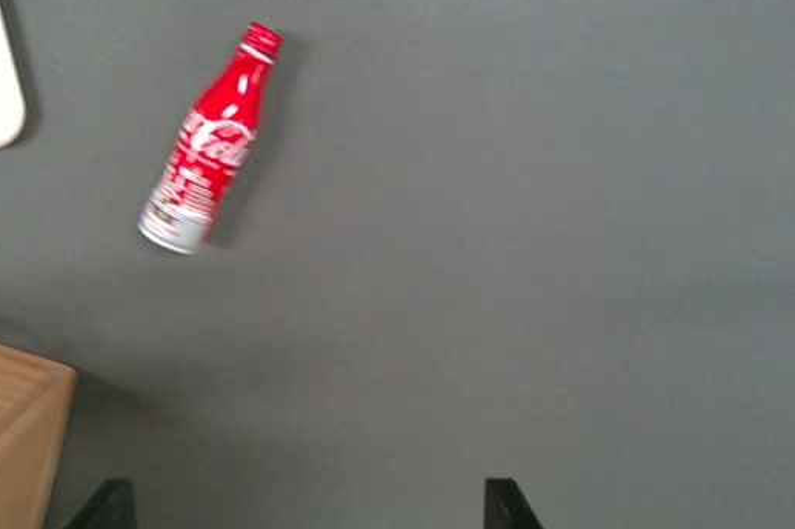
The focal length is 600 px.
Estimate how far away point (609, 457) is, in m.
0.605
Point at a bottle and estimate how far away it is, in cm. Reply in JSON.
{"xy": [219, 128], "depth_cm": 44.4}
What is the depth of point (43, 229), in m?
0.519
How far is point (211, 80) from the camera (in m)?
0.483
